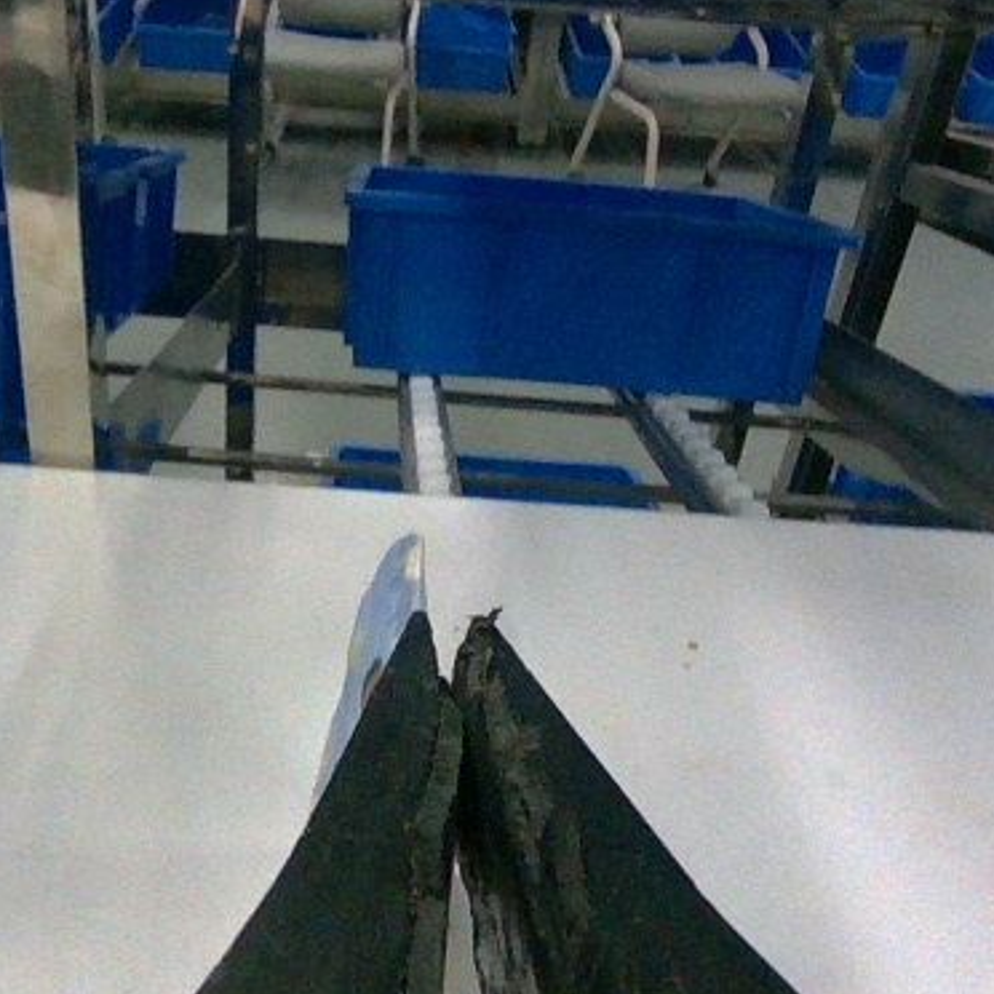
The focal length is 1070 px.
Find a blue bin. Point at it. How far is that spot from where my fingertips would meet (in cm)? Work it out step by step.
Where the fingertips would meet: at (451, 639), depth ≈ 10.1 cm
Blue bin: at (482, 276), depth ≈ 100.9 cm
Ahead = object depth - fingertip depth = 100.9 - 10.1 = 90.8 cm
Right of the fingertips ≈ 10.9 cm
Down from the fingertips ≈ -13.8 cm
Distance = sqrt(ahead^2 + right^2 + down^2) = sqrt(90.8^2 + 10.9^2 + (-13.8)^2) = 92.5 cm
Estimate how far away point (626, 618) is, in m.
0.530
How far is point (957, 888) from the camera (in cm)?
40.3
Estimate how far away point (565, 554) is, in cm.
57.7
